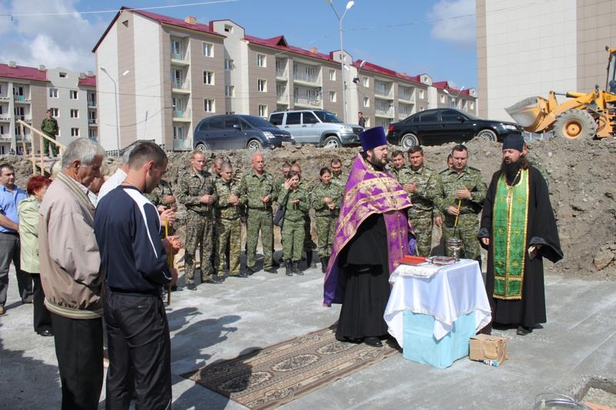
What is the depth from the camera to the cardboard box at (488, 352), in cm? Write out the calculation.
Opposite edges: (468, 350), (507, 350)
Actual span across the line of sight ≈ 35.0 cm
Span in the image = 507 - 468 = 39 px
Focal length ≈ 530 px
Depth = focal length · actual span / span in the image = 530 · 35.0 / 39 = 475.6 cm
